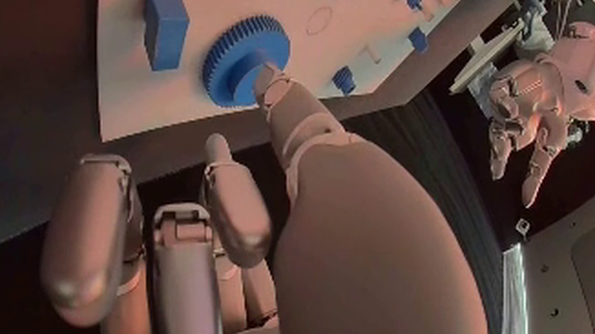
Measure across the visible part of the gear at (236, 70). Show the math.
Physical span ≈ 5.4 cm
Edges: (212, 99), (277, 22)
Span in the image = √((277 - 212)² + (99 - 22)²) = 101 px
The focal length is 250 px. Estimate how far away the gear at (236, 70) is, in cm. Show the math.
Depth = focal length · physical span / span in the image = 250 · 5.4 / 101 = 13.4 cm
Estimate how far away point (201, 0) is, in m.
0.10
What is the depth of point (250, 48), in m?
0.13
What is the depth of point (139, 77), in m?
0.12
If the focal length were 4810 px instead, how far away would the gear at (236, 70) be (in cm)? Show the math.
Depth = focal length · physical span / span in the image = 4810 · 5.4 / 101 = 257.2 cm
